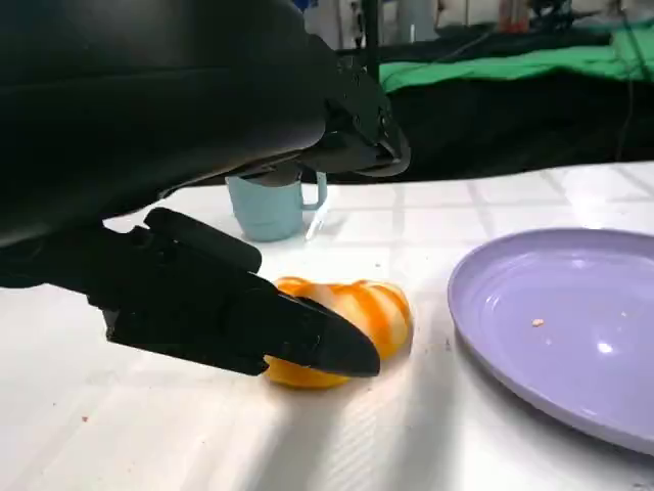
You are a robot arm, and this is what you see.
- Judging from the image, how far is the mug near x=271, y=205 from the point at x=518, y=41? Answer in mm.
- Roughly 849 mm in a straight line.
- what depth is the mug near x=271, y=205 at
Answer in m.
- Around 0.40 m.
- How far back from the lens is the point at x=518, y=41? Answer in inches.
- Maybe 37 in.
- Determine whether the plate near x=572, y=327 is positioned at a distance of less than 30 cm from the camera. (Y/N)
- Y
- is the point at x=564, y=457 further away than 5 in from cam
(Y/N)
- Y
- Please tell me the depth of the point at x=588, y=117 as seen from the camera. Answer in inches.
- I'd say 27 in.
